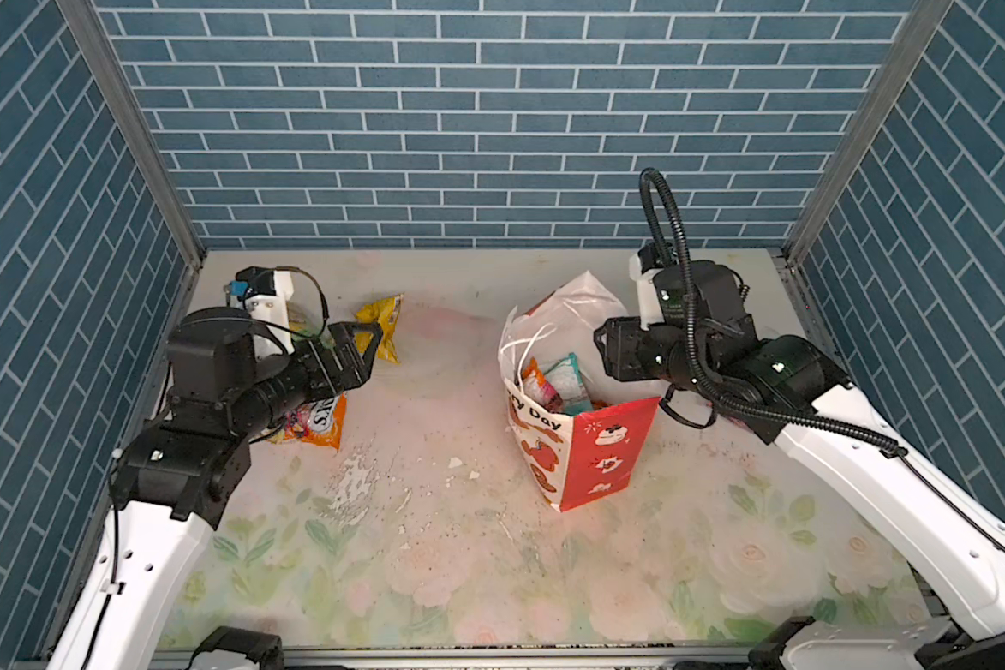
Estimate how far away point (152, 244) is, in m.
1.153
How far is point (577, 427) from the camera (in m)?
0.725
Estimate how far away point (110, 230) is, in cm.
100.1
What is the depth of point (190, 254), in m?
1.265
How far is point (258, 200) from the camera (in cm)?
120.1
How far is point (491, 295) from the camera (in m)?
1.183
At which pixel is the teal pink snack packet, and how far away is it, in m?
(563, 385), 0.968 m
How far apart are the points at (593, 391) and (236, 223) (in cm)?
76.1
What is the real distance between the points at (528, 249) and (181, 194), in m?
0.678
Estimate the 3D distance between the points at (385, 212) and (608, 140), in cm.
43.8
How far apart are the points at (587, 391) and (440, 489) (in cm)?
26.6
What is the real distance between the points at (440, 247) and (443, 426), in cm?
42.5
